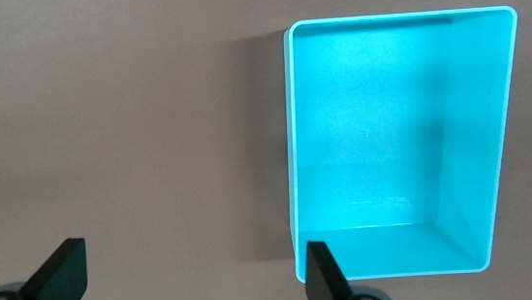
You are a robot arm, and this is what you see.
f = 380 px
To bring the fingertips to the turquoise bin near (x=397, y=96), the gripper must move 253mm to the right, 40mm up and 356mm forward.
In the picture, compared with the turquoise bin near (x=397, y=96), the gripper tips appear lower.
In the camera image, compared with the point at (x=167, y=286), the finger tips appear higher.
